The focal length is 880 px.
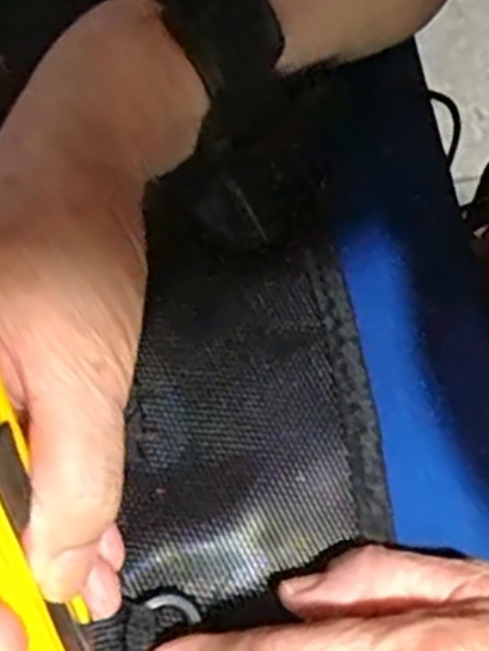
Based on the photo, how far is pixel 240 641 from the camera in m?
0.254

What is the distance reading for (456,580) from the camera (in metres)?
0.273

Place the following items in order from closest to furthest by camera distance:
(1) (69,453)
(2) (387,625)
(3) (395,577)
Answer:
(1) (69,453), (2) (387,625), (3) (395,577)

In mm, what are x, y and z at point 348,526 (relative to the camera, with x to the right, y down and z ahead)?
(36, 70, 303)

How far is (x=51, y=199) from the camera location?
0.233 m

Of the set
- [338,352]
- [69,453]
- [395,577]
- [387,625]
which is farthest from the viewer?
[338,352]

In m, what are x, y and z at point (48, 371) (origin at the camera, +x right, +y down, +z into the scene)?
(-0.050, 0.012, 0.224)

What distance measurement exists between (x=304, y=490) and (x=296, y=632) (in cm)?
6.6

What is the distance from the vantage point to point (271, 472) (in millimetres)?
309

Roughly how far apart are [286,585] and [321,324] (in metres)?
0.094

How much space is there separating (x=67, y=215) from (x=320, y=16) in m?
0.130

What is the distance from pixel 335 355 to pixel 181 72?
0.113 metres

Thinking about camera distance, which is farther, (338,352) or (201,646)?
(338,352)

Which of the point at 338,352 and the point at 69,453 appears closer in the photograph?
the point at 69,453

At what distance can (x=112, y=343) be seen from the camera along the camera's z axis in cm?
23.3

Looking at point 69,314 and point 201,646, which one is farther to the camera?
point 201,646

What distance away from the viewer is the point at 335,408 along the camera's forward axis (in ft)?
1.028

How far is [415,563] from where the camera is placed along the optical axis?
278mm

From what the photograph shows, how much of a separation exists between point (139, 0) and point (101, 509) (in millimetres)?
152

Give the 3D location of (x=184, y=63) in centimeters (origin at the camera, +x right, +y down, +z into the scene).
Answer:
(-1.9, -8.0, 27.1)

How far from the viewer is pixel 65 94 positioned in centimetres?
25.3

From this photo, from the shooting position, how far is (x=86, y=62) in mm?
257

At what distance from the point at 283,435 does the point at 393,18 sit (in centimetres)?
16.2
